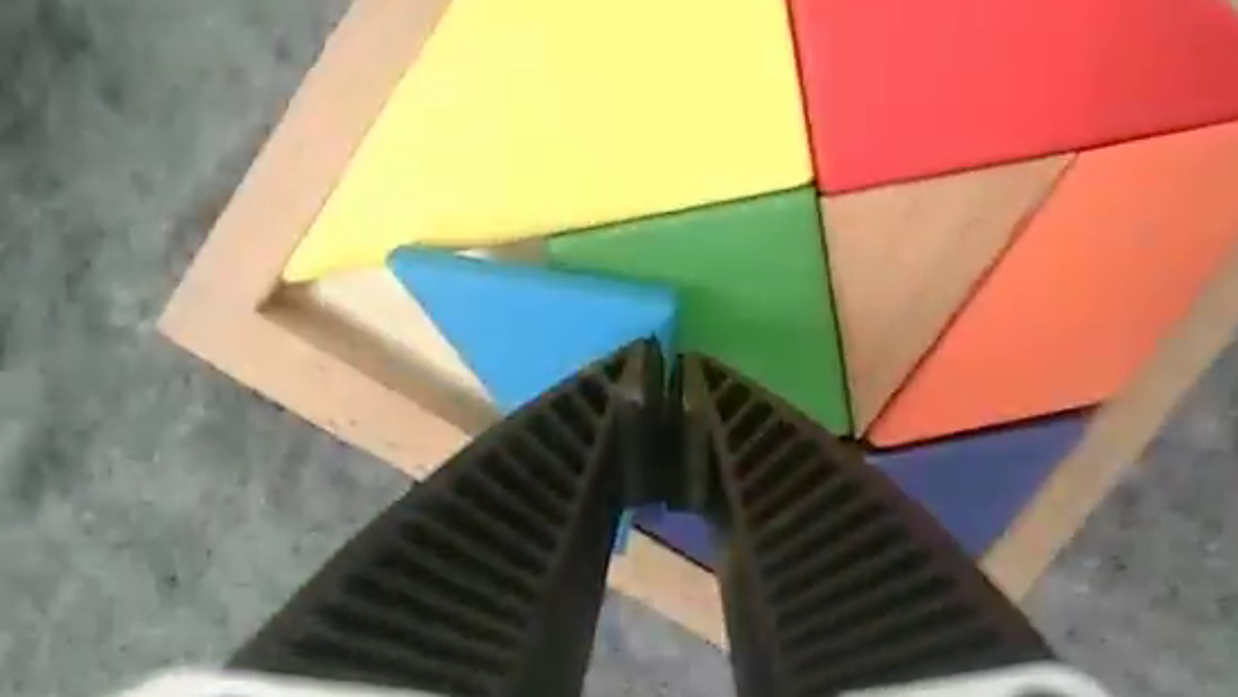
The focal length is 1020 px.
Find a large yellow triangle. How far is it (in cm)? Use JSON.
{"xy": [603, 77], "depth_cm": 12.8}
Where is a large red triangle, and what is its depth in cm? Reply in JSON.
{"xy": [984, 21], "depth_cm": 13.0}
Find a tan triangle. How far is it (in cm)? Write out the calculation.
Position in the image: (914, 244)
Edge pixels: (834, 196), (965, 296)
Apparent size = √((965 - 834)² + (296 - 196)²) = 165 px
Actual size ≈ 2.3 cm
Depth = focal length · actual size / apparent size = 1020 · 2.3 / 165 = 14.2 cm
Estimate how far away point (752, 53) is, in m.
0.13
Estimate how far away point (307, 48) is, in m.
0.13
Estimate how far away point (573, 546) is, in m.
0.10
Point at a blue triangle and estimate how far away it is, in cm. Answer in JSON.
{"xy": [524, 323], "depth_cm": 12.9}
